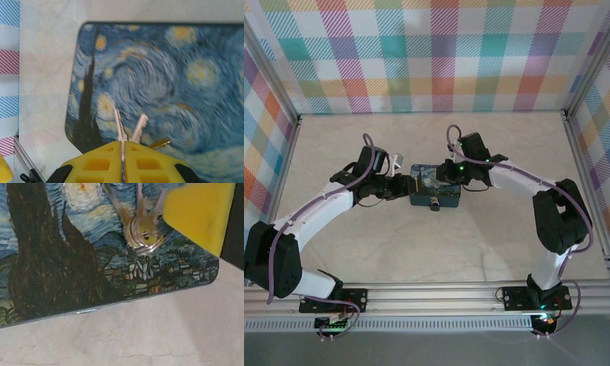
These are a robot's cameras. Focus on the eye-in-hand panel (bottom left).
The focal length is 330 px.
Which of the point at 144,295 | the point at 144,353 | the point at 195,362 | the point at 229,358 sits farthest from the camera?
the point at 229,358

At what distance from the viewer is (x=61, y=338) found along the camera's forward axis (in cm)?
23.9

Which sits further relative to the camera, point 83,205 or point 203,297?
point 203,297

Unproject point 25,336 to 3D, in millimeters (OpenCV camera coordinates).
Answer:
(-66, 42, 221)

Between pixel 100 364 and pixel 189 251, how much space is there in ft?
0.39

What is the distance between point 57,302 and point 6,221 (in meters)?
0.04

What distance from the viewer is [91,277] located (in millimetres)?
161

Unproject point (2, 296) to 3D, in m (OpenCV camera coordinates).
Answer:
(-0.049, 0.009, 0.132)

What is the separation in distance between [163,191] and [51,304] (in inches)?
3.87

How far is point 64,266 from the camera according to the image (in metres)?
0.15

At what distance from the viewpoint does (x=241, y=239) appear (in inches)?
5.76

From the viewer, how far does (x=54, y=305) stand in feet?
0.48

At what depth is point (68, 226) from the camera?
15.3 centimetres

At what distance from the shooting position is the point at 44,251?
0.14 m

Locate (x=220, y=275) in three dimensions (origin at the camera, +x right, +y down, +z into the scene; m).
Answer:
(0.112, 0.001, 0.376)

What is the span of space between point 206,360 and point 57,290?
26.1cm

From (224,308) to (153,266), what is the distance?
22.2 cm

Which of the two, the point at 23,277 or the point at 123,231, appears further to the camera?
the point at 123,231

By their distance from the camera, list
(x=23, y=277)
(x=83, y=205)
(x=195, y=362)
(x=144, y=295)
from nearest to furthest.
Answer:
(x=23, y=277) < (x=83, y=205) < (x=144, y=295) < (x=195, y=362)

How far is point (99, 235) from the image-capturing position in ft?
0.54

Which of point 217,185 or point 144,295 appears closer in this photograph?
point 217,185

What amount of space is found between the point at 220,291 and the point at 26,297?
283 mm

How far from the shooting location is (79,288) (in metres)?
0.16
